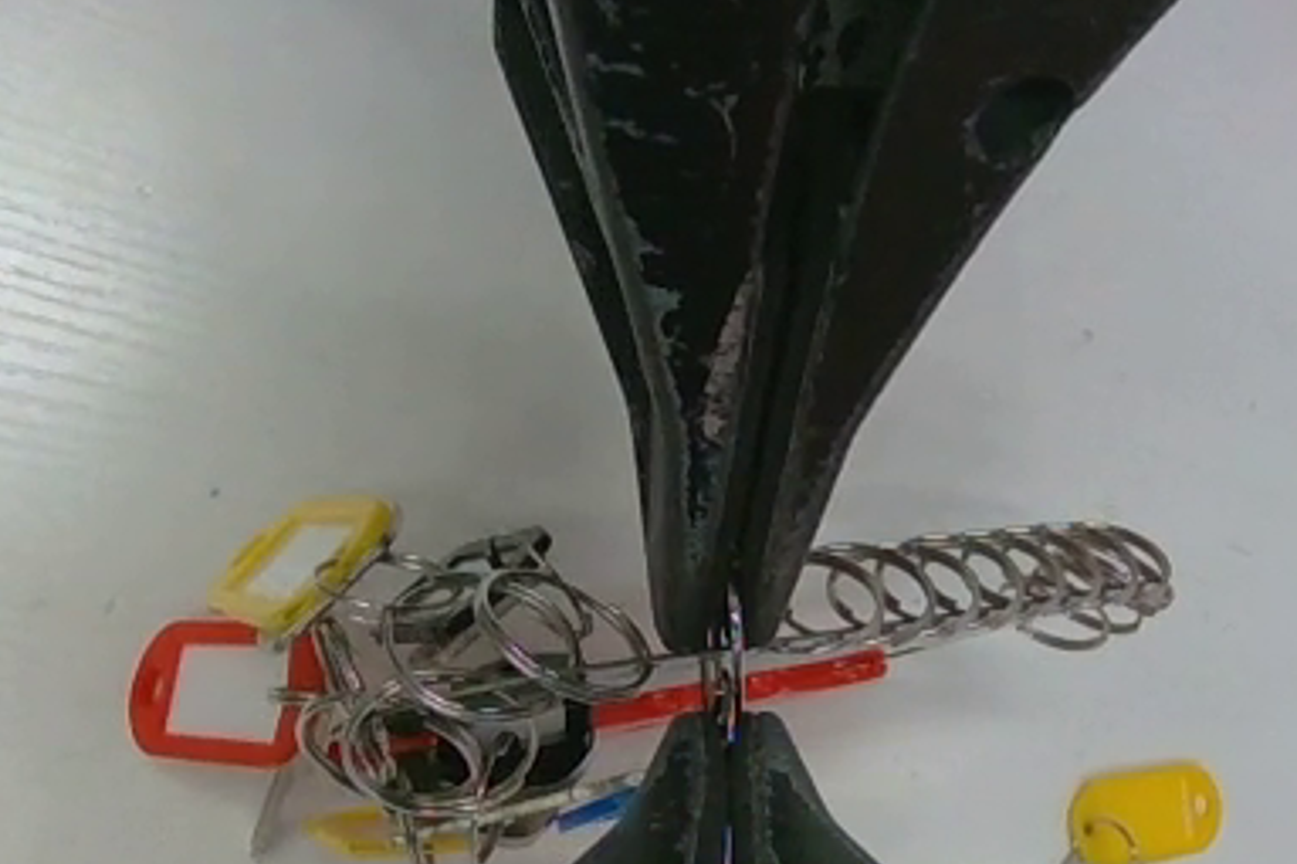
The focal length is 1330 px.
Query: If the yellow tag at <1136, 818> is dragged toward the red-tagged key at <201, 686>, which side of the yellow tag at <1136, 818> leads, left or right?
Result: Left
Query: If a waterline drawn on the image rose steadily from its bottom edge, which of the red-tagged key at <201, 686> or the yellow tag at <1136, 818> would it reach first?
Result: The yellow tag
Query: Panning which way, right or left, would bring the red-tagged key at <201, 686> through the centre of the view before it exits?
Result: Left
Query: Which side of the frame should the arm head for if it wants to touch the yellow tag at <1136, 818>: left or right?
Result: Right
